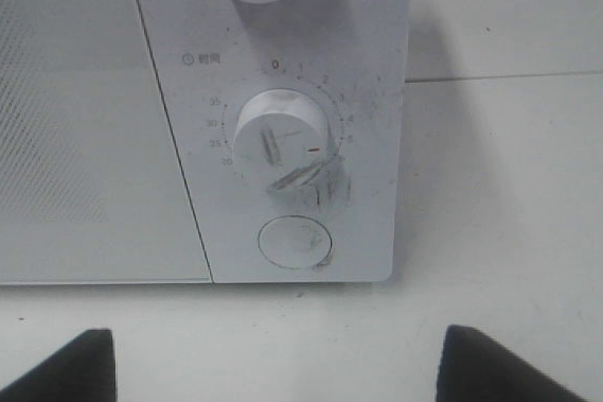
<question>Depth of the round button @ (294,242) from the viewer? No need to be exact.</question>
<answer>0.26 m</answer>
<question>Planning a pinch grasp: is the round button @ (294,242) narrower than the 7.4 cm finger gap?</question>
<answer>yes</answer>
